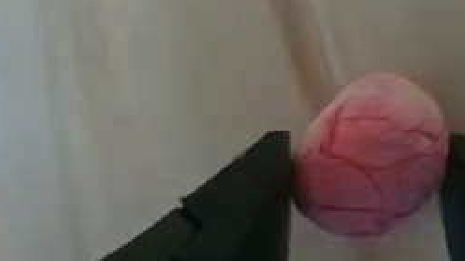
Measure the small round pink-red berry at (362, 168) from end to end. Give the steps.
Physical size: about 2.9 cm
Edge pixels: (311, 219), (433, 98)
Apparent size = sqrt((433 - 311)^2 + (219 - 98)^2) = 172 px
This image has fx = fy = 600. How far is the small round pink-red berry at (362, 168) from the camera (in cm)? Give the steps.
Distance from the camera = focal length * physical size / apparent size = 600 * 2.9 / 172 = 10.1 cm
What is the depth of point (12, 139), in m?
0.13
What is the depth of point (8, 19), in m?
0.12
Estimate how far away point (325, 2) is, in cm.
11.4
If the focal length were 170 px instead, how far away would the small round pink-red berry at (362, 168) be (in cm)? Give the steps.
Distance from the camera = focal length * physical size / apparent size = 170 * 2.9 / 172 = 2.9 cm
